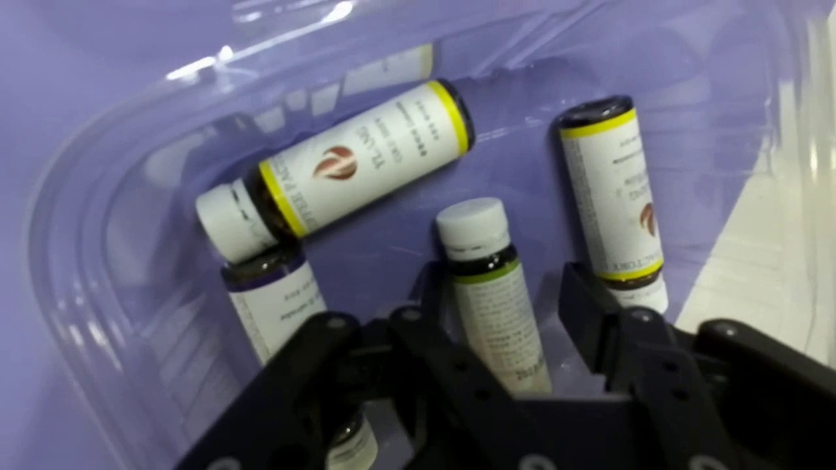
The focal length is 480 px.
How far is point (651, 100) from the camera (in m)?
0.18
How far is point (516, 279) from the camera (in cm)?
15.2
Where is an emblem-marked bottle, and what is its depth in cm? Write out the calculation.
Pixel: (599, 125)
Opposite edges: (580, 217), (652, 201)
Size in the image = √((652 − 580)² + (217 − 201)²) = 74 px
Real size ≈ 2.4 cm
Distance from the camera = focal length × real size / size in the image = 480 × 2.4 / 74 = 15.6 cm
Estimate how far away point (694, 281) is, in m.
0.21
